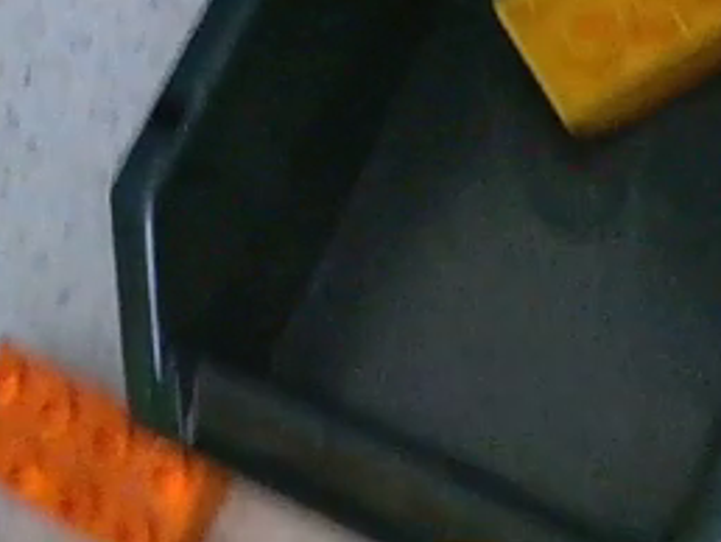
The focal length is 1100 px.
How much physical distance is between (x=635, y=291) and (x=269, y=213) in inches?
3.22

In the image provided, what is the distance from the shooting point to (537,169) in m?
0.255

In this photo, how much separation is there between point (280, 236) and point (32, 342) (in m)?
0.082

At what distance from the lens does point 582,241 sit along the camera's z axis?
24.8 centimetres

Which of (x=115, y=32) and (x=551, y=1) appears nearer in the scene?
(x=551, y=1)

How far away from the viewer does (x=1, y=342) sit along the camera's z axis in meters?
0.257

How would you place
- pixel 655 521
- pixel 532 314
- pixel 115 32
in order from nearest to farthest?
pixel 655 521 → pixel 532 314 → pixel 115 32

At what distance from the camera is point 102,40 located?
0.976ft

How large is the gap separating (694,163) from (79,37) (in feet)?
0.535

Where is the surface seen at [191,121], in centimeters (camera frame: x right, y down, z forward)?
(-2.9, -2.6, 19.3)

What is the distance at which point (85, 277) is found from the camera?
27.9 centimetres

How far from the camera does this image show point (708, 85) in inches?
9.85

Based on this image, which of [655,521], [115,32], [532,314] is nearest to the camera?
[655,521]

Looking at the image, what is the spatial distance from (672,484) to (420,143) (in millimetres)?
97

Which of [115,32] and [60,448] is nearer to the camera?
[60,448]

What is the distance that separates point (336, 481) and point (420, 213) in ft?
0.242

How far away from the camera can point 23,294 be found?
0.283 meters

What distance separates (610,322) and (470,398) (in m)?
0.035

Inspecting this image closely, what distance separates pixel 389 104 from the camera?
0.261 meters

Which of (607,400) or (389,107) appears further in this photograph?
(389,107)

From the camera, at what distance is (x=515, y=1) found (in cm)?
24.3

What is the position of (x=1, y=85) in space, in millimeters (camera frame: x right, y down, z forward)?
(-98, -50, 302)

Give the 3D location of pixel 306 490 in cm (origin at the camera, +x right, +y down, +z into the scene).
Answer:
(-1.1, 4.4, 21.7)
